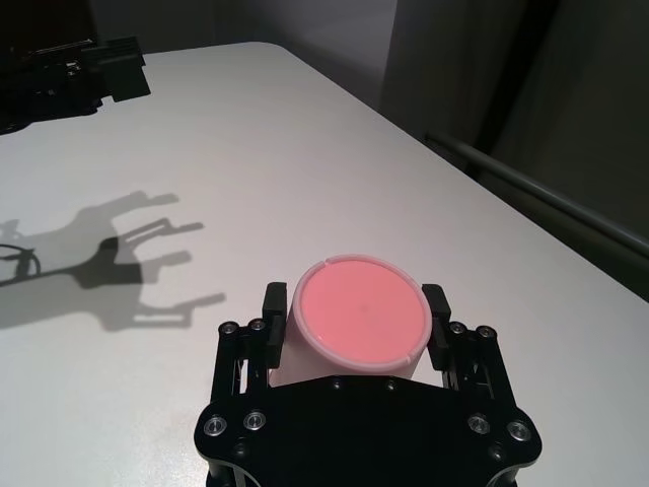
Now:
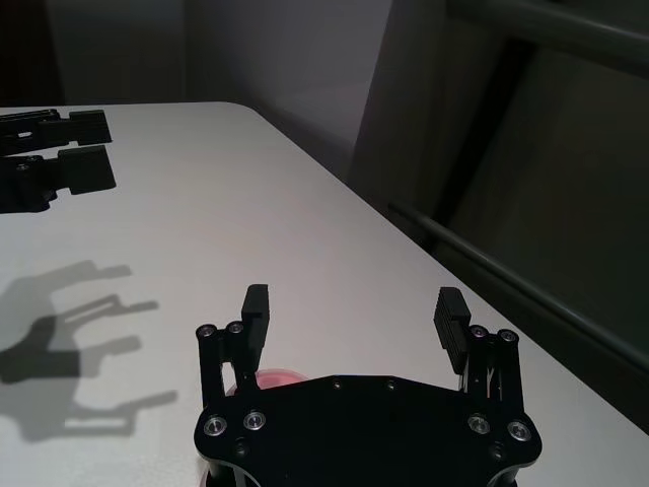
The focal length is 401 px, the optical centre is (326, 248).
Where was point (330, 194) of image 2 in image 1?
[360, 120]
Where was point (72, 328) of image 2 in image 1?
[132, 246]
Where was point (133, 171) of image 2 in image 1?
[172, 113]
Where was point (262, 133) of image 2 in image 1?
[291, 68]
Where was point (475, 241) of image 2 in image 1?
[519, 168]
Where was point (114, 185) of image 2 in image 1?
[149, 92]
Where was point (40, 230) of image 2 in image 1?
[96, 168]
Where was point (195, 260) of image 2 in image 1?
[234, 186]
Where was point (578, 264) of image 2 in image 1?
[633, 181]
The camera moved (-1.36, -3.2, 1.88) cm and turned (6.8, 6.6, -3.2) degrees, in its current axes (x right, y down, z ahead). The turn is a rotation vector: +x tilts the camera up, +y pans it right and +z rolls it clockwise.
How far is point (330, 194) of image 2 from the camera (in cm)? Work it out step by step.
Match in image 1: (360, 120)
Lens distortion: small
Without the rotation = (360, 120) rotated by (-6.8, -6.6, 3.2) degrees = (319, 172)
Disparity in y = 172 - 194 = -22 px
Pixels from centre = 172 - 248 = -76 px
Depth = (focal length * move down - pixels from centre * move ahead) / disparity = (401 * (-3.2) - (-76) * 1.88) / (-22) = (-1283.2 - (-142.88)) / (-22) = -1140.32 / (-22) = 51.8 cm
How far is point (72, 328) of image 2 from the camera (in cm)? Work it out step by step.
Match in image 1: (132, 246)
Lens distortion: small
Without the rotation = (132, 246) rotated by (-6.8, -6.6, 3.2) degrees = (69, 282)
Disparity in y = 282 - 328 = -46 px
Pixels from centre = 282 - 248 = 34 px
Depth = (focal length * move down - pixels from centre * move ahead) / disparity = (401 * (-3.2) - 34 * 1.88) / (-46) = (-1283.2 - 63.92) / (-46) = -1347.12 / (-46) = 29.3 cm
